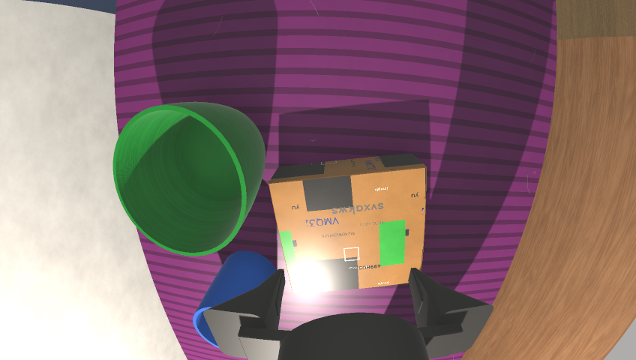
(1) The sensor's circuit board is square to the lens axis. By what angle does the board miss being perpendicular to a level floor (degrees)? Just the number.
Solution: 70
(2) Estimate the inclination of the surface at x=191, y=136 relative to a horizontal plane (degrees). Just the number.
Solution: 0
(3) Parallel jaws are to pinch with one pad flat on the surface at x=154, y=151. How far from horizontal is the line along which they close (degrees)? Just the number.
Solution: 6
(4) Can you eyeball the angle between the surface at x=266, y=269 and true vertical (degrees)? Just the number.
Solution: 2
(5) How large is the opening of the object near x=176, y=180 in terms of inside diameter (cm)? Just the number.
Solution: 13
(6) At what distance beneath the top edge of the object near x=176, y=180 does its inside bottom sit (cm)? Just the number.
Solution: 11
